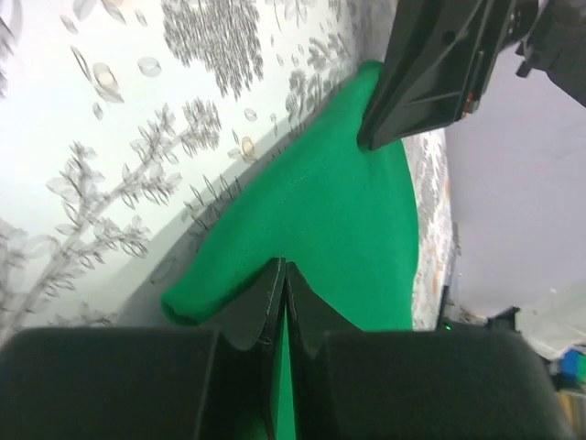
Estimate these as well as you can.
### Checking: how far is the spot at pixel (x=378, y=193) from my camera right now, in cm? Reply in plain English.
The camera sees the spot at pixel (x=378, y=193) at a depth of 25.8 centimeters.

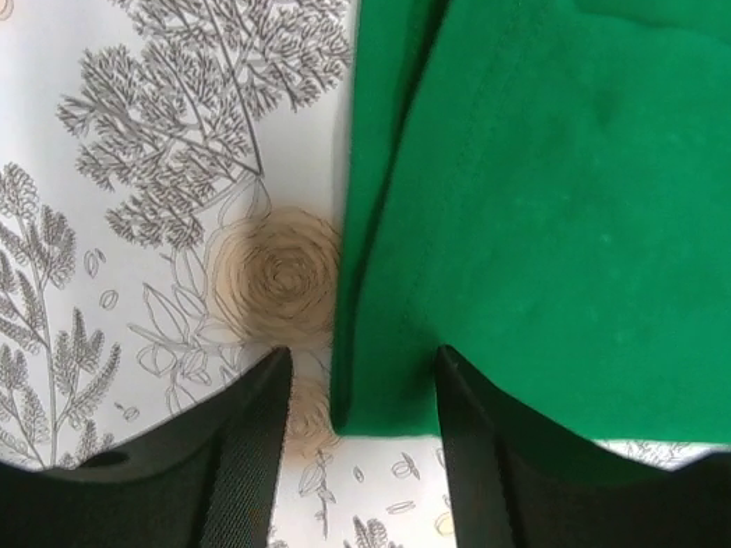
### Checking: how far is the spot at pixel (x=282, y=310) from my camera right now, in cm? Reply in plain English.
The camera sees the spot at pixel (x=282, y=310) at a depth of 14.8 centimeters.

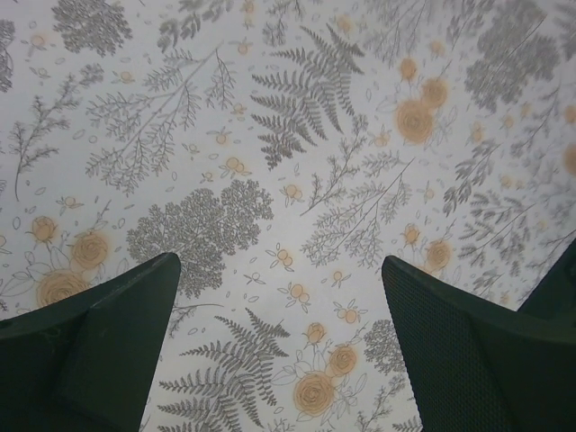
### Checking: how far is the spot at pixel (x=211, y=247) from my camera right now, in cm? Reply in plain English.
The camera sees the spot at pixel (x=211, y=247) at a depth of 31.5 centimeters.

